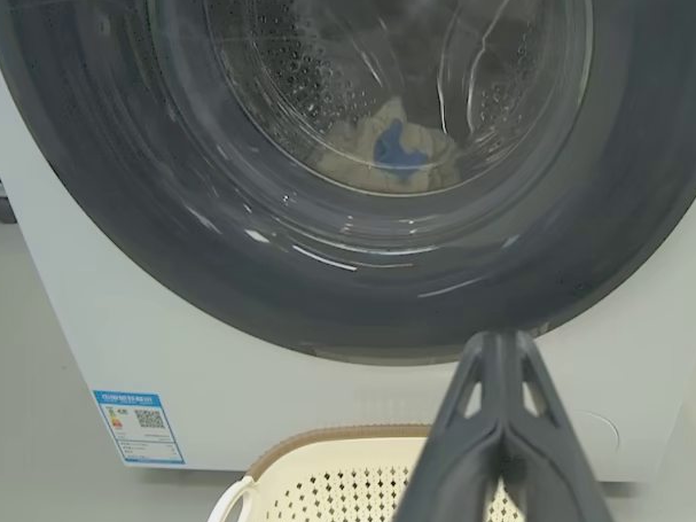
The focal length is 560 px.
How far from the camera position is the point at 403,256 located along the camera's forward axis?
18.17 inches

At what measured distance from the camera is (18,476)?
73.8cm

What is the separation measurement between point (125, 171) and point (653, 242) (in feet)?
1.268

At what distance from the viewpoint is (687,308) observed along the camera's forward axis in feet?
1.441

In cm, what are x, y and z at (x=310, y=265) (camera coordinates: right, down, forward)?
(-2.8, 0.4, 46.6)

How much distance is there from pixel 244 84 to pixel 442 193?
0.182m

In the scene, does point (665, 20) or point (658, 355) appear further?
point (658, 355)

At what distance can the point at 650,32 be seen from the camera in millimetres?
320

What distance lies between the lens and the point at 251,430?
0.620m

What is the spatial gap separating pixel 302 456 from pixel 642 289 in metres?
0.343

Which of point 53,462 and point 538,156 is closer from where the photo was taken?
point 538,156

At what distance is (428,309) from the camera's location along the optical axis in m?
0.450

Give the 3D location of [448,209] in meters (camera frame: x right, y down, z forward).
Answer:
(0.084, -0.043, 0.468)

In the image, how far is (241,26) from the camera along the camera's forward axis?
1.530 feet

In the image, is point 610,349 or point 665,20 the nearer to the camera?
point 665,20

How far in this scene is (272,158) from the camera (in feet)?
1.643

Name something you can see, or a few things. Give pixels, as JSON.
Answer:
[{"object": "washing machine door", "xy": [361, 84]}]

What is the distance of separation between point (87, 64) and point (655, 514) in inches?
26.15
